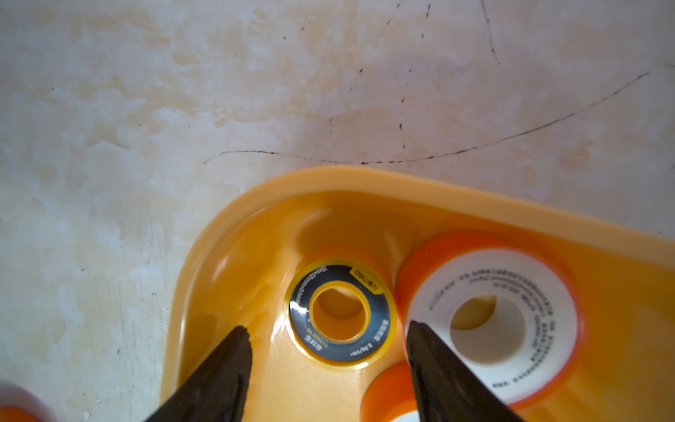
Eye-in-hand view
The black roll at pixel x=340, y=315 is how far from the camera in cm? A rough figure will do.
The black roll at pixel x=340, y=315 has a depth from the camera of 11 centimeters.
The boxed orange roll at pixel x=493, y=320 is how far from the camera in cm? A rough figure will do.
The boxed orange roll at pixel x=493, y=320 has a depth from the camera of 11 centimeters.
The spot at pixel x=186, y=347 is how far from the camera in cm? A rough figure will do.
The spot at pixel x=186, y=347 has a depth from the camera of 8 centimeters.
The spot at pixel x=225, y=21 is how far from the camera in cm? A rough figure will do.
The spot at pixel x=225, y=21 has a depth from the camera of 12 centimeters.
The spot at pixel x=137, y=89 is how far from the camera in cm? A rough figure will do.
The spot at pixel x=137, y=89 has a depth from the camera of 13 centimeters.
